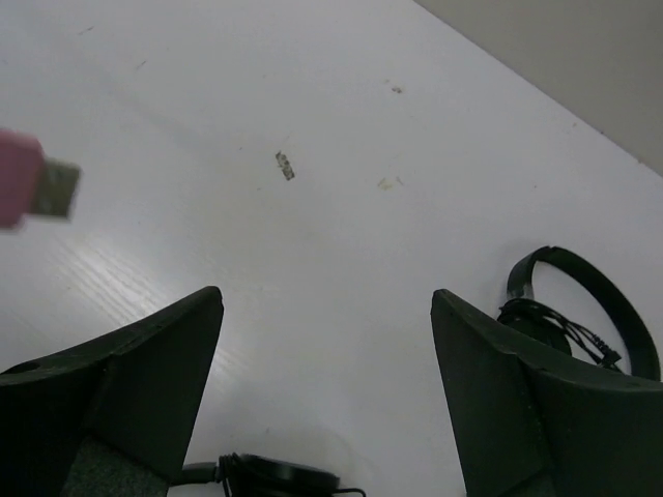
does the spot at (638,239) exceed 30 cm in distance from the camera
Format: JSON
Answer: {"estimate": true}
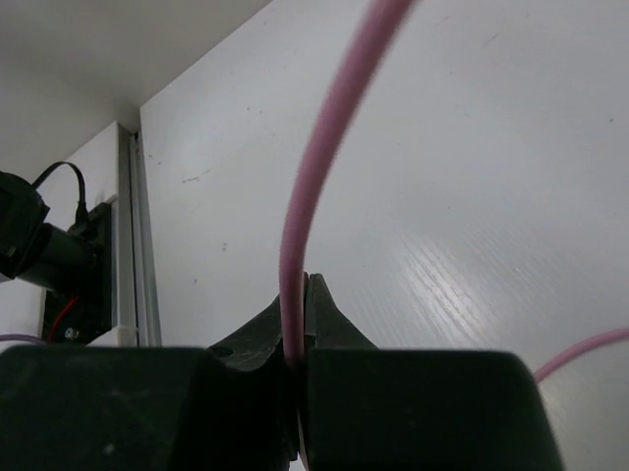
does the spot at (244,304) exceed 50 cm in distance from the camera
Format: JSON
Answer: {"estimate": false}
